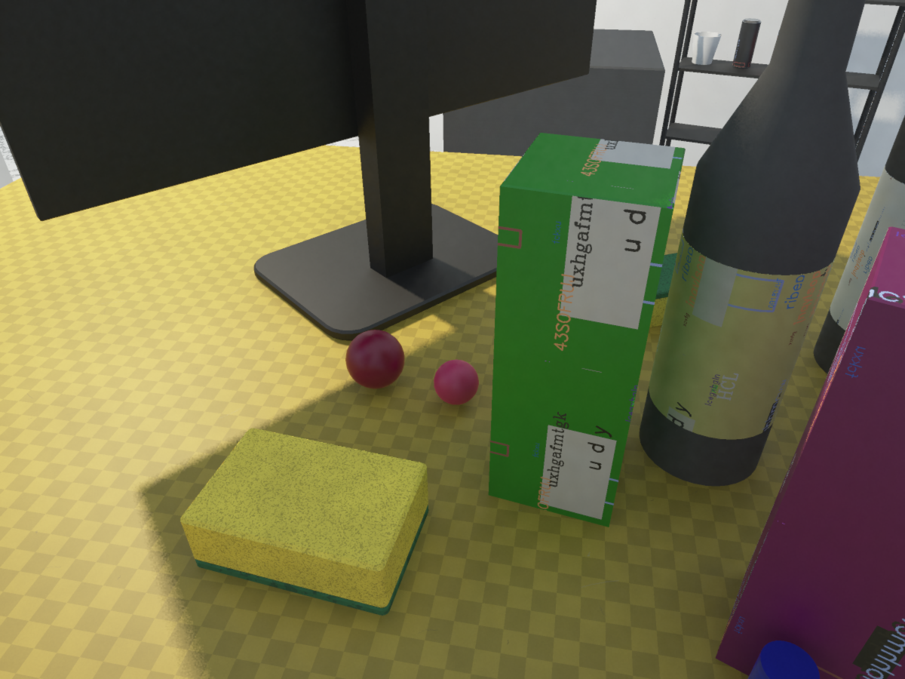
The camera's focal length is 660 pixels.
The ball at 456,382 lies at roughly 45.1 cm from the camera.
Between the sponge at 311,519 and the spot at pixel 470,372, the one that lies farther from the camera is the spot at pixel 470,372.
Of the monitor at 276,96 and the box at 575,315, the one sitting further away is the monitor.
